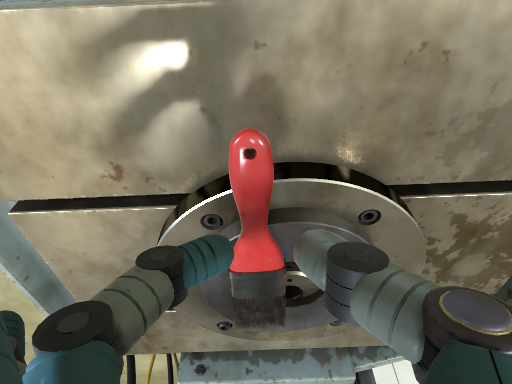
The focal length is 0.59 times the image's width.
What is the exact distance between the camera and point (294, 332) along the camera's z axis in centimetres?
42.3

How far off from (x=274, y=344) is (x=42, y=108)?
469 mm

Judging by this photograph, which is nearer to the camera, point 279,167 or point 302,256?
point 302,256

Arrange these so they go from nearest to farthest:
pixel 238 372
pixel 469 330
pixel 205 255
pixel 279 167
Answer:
pixel 469 330 < pixel 205 255 < pixel 279 167 < pixel 238 372

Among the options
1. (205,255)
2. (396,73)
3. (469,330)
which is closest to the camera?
(469,330)

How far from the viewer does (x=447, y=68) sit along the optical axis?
0.225m

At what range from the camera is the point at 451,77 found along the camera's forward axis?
0.752ft

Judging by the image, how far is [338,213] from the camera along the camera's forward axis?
0.902 feet

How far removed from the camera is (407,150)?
0.888ft

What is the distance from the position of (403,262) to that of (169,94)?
0.279m

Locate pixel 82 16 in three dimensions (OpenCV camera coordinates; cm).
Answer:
(-11.2, -11.3, 20.0)

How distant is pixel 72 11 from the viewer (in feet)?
0.648

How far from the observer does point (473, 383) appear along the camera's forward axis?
0.089 metres

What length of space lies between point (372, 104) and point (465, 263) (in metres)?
0.267

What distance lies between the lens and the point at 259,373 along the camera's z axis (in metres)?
0.528

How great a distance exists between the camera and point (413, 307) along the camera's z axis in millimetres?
126

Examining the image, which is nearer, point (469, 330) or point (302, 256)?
point (469, 330)

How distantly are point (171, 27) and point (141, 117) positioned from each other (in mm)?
74

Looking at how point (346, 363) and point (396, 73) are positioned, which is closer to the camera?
point (396, 73)

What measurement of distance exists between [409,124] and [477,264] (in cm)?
24.3

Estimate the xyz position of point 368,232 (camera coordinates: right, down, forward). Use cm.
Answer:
(10.6, 3.8, 29.2)

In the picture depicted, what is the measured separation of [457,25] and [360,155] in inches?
4.40

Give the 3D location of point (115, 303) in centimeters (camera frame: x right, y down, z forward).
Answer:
(-6.1, 4.8, 13.4)
